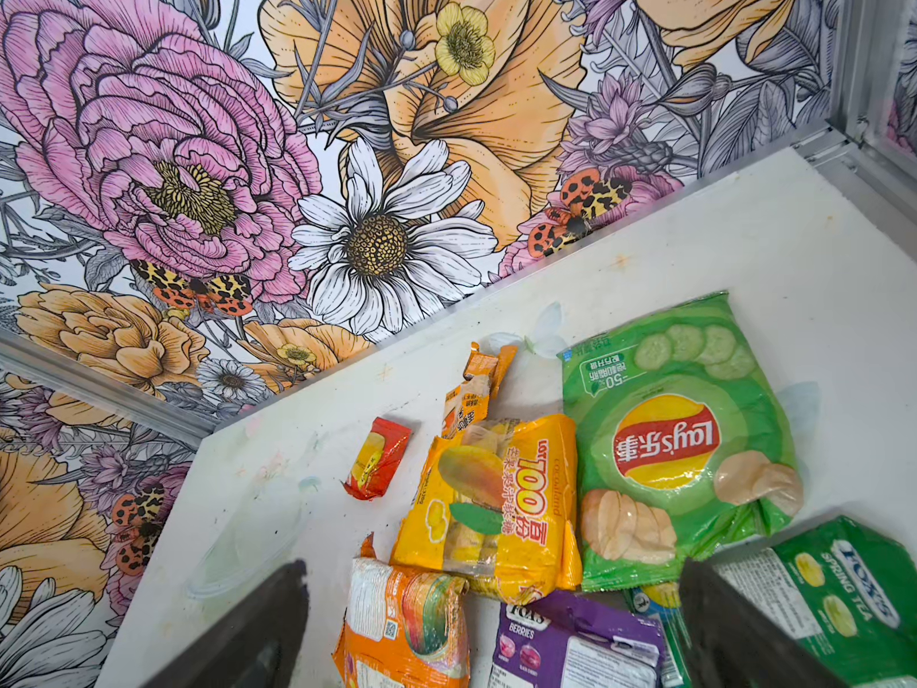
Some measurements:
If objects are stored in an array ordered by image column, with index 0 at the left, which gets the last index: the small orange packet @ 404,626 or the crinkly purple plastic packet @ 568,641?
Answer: the crinkly purple plastic packet
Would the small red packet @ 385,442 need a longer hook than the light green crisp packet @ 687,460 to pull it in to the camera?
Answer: yes
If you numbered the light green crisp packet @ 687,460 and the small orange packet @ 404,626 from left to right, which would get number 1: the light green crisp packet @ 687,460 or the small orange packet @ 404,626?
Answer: the small orange packet
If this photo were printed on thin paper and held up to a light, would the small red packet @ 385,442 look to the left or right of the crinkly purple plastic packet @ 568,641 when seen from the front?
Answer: left
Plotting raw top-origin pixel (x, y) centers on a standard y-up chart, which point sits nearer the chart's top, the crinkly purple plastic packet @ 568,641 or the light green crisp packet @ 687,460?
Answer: the crinkly purple plastic packet
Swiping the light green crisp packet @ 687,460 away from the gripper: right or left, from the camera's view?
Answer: right
